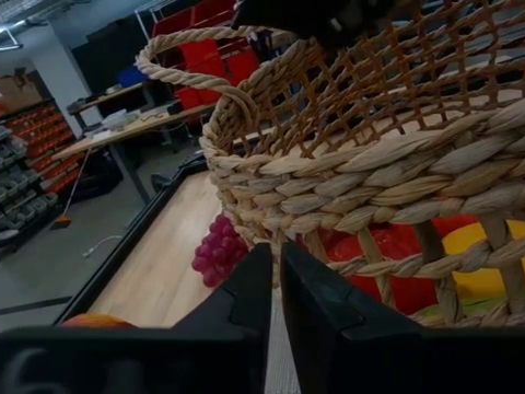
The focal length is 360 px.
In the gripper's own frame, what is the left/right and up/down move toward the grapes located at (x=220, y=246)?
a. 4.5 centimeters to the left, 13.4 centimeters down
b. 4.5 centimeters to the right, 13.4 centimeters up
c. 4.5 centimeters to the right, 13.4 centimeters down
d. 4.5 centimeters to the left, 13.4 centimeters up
a.
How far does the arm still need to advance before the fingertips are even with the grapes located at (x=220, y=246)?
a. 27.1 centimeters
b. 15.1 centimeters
a.
